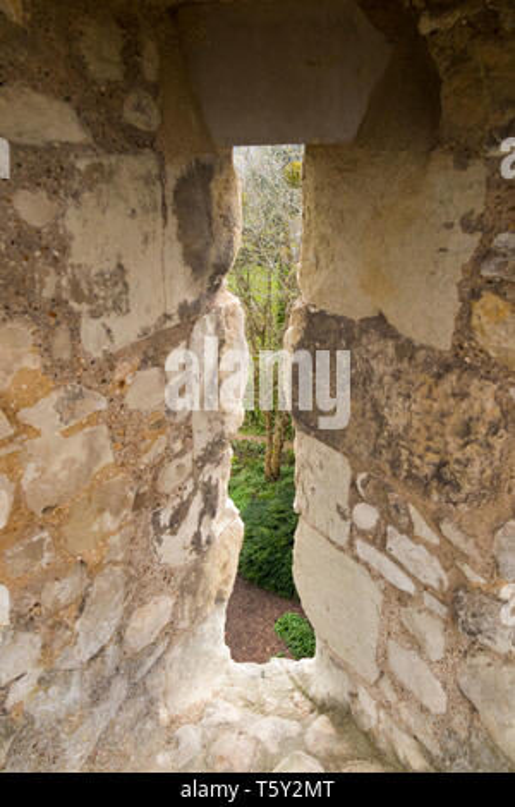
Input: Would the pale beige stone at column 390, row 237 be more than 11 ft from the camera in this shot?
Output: no
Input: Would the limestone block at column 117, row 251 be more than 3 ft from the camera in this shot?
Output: yes
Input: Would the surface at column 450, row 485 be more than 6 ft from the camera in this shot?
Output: no
